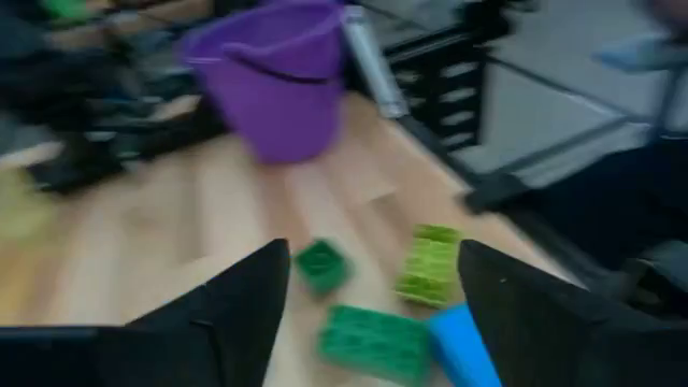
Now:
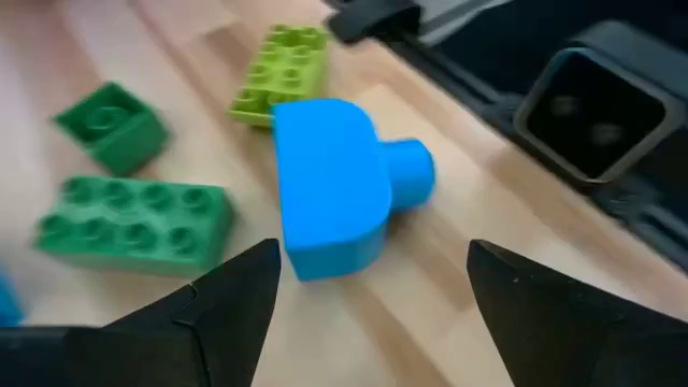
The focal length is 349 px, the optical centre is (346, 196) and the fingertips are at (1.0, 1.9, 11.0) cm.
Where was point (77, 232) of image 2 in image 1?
[339, 341]
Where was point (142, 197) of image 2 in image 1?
[377, 324]
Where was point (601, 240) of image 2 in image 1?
out of view
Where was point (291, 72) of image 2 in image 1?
[435, 264]
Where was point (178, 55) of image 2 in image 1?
[357, 216]
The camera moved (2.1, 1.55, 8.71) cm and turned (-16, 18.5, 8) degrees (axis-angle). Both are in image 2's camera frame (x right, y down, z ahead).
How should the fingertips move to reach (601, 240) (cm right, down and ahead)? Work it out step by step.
Same point in image 1: out of view, so can't triangulate
Depth ≈ 14.1 cm
Right of the camera ≈ 10.5 cm
Down from the camera ≈ 1.8 cm
From the fingertips = (right, down, depth) - fingertips = (10.5, 1.8, 14.1) - (1.0, 1.9, 11.0) = (9.5, -0.1, 3.1) cm
Would the fingertips close on that exact spot? no
